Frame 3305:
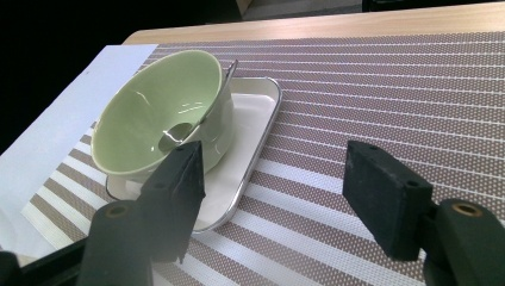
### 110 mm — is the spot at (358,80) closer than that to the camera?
No.

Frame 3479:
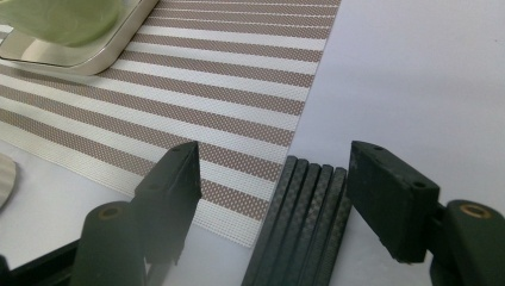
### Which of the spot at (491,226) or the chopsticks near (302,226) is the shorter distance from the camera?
spot at (491,226)

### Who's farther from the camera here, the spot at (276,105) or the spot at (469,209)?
spot at (276,105)

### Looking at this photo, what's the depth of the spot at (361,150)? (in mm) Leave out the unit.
90

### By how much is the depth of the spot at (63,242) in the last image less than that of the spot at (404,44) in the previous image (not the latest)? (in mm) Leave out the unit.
66

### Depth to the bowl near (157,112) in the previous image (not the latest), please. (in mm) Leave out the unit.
255

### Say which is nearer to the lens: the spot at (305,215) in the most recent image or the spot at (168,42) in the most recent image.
spot at (305,215) in the most recent image

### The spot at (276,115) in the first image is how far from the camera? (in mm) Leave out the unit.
218

